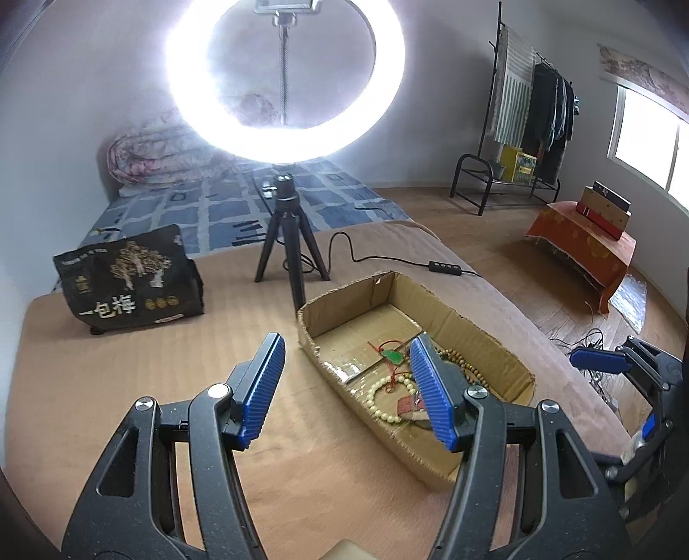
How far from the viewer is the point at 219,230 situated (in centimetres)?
59.2

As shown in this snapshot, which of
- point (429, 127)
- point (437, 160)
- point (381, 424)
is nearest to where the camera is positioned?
point (381, 424)

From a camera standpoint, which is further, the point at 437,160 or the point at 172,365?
the point at 437,160

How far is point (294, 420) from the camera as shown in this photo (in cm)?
25.3

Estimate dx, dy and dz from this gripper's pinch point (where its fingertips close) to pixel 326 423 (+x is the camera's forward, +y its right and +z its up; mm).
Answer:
(124, -20, -127)

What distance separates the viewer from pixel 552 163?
172.5 cm

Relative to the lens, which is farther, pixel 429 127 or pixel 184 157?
pixel 429 127

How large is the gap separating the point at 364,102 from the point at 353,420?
0.35m

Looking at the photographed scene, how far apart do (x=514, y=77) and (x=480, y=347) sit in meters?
2.08

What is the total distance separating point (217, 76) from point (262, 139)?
9.6cm

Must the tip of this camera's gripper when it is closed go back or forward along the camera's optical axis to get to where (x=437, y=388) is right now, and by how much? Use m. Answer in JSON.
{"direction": "back", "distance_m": 0.050}

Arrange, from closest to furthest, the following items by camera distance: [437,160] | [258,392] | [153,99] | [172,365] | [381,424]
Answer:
[258,392] → [381,424] → [172,365] → [153,99] → [437,160]

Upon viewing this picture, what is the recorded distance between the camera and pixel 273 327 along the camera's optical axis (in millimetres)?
361

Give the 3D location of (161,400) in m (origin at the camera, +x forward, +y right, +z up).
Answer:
(0.237, -0.222, -0.154)

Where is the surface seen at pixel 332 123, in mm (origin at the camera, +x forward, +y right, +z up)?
(264, -15, 167)

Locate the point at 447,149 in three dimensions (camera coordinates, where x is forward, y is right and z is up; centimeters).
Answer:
(190.8, 83.7, 101.6)

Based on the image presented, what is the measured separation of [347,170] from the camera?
169.5cm

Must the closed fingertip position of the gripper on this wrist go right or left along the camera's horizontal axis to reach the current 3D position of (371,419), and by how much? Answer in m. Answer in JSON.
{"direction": "right", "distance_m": 0.024}

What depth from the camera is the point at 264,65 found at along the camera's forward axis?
0.699ft

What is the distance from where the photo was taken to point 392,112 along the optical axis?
1558 millimetres

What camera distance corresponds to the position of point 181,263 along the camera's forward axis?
30.7 cm

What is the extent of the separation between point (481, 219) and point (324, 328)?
1.68m

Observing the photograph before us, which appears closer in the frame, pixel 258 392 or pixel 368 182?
pixel 258 392

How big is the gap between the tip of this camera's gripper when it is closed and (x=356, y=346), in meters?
0.21

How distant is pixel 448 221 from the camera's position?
1.54 meters

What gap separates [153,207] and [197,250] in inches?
15.28
